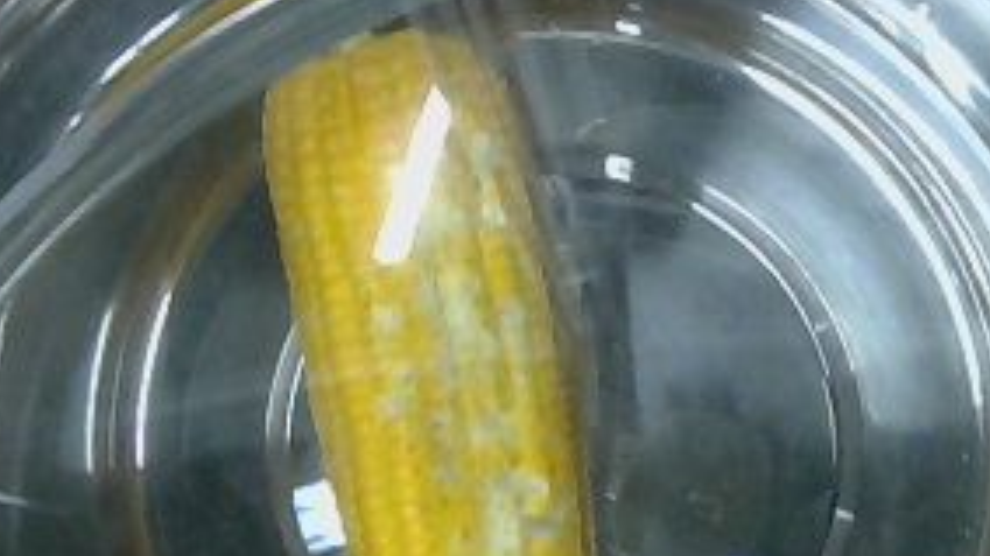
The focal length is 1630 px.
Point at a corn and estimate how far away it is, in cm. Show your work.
Location: (442, 400)
Endpoints: (324, 458), (575, 409)
Span in pixels = √((575 − 324)² + (458 − 409)²) = 256 px
Real span ≈ 5.0 cm
Depth = focal length × real span ÷ span in pixels = 1630 × 5.0 ÷ 256 = 31.8 cm
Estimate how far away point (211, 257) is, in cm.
30.4
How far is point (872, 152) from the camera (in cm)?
28.1
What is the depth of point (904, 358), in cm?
30.0
